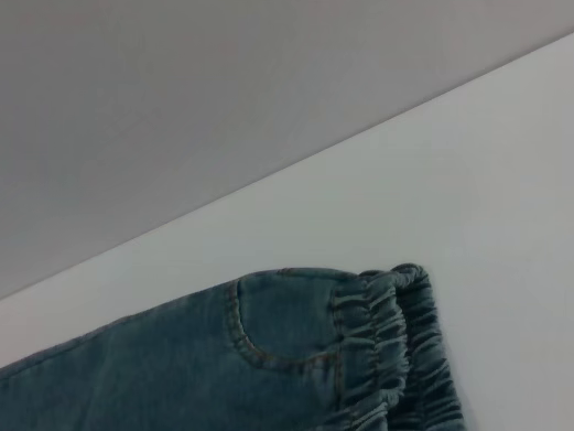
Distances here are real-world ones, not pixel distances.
Point <532, 49> lies at a distance from point <489, 75> of about 3 centimeters.
Measured from the camera, point <424, 98> is 45 centimeters away.
The picture puts point <342, 165> at a depth of 46 centimeters.
From the viewpoint of this photo, point <532, 49> is 43 centimeters away.
Point <356, 416> lies at roughly 32 centimeters from the camera.
The depth of point <489, 75> is 43 centimeters.
